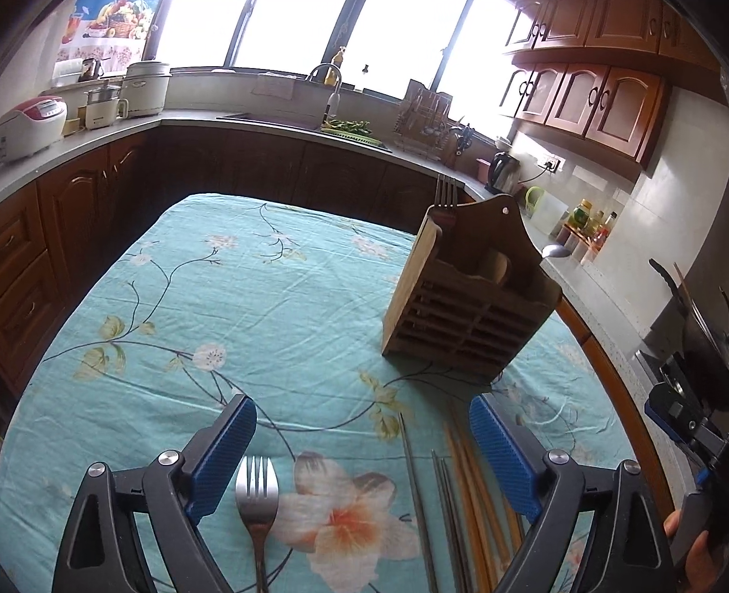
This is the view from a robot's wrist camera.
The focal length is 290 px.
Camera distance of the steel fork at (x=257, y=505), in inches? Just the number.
5.6
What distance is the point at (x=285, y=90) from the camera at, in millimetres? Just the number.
1279
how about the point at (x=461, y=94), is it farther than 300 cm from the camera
no
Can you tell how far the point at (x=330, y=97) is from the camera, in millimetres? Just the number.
1304
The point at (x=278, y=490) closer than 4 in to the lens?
no
